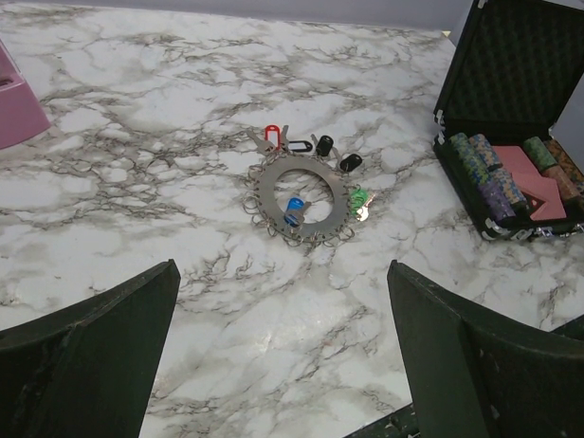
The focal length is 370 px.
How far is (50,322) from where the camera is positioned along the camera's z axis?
8.6cm

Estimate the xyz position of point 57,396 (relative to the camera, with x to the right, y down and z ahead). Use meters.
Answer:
(-0.048, 0.037, 0.076)

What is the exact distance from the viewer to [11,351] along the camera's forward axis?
0.064 meters

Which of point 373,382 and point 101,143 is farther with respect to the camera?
point 101,143

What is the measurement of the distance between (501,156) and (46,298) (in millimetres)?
717

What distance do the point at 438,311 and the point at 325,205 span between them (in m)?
0.427

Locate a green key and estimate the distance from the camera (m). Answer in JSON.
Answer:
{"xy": [358, 201], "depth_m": 0.533}

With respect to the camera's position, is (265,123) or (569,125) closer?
(265,123)

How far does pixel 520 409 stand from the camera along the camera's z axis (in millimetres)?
61

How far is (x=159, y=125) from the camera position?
51.3 cm

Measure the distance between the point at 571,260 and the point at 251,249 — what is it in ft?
1.784

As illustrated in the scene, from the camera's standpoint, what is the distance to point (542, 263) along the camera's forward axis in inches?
23.02

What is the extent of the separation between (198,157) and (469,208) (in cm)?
42.7

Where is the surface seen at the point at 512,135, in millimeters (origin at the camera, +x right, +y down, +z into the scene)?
(420, -160, 697)

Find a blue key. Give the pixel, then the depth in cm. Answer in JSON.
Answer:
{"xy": [294, 209], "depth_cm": 49.4}

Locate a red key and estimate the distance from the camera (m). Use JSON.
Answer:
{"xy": [269, 134], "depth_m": 0.561}

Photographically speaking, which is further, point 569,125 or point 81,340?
point 569,125

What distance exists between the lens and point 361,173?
57.6 centimetres

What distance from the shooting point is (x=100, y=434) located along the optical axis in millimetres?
92

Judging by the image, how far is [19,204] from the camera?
1.315 feet
